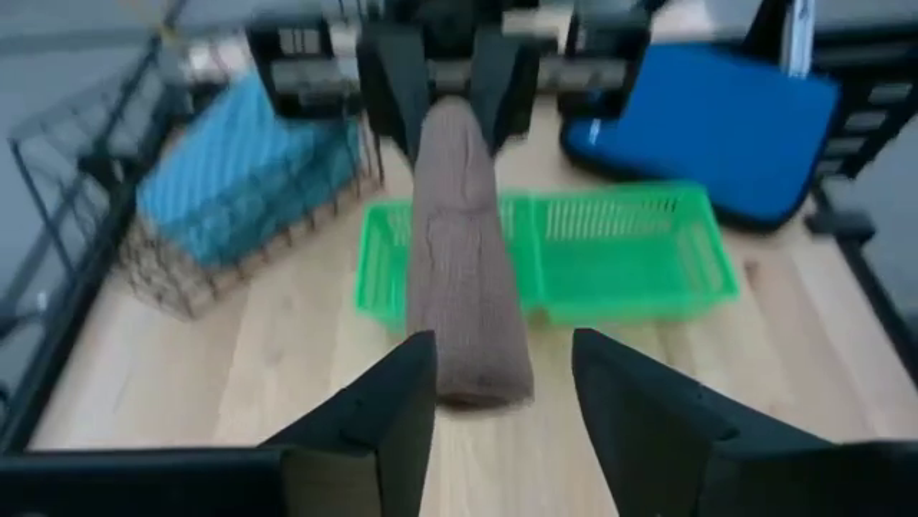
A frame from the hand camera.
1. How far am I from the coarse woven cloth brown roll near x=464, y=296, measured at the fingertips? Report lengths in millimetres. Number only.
25
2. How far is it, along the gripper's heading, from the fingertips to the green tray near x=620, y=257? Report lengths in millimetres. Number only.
324
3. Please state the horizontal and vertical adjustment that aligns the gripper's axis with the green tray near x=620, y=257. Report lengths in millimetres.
right 140; down 91
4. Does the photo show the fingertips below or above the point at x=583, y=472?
above
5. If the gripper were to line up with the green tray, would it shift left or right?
right
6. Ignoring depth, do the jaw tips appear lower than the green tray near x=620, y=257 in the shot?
yes
